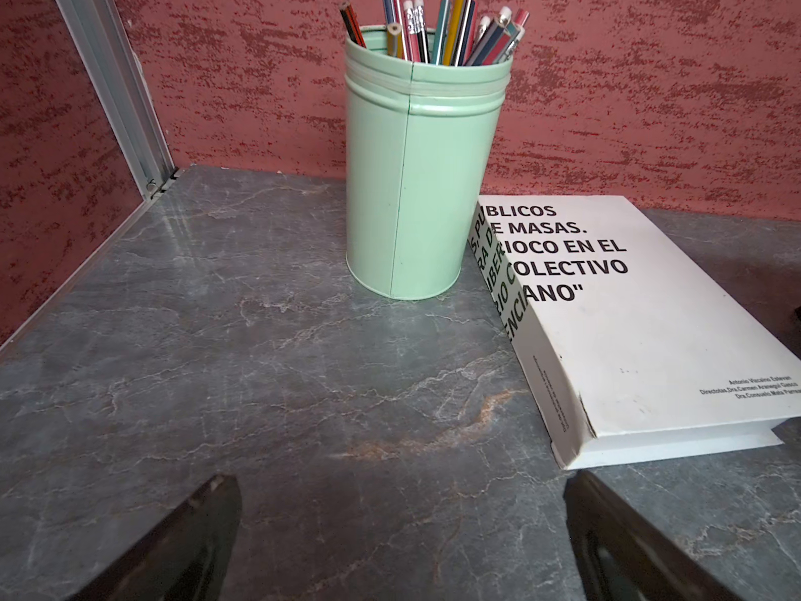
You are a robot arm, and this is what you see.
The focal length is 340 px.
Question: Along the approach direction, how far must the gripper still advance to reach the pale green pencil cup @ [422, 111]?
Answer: Close to 5.6 in.

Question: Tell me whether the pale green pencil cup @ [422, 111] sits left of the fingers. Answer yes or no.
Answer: no

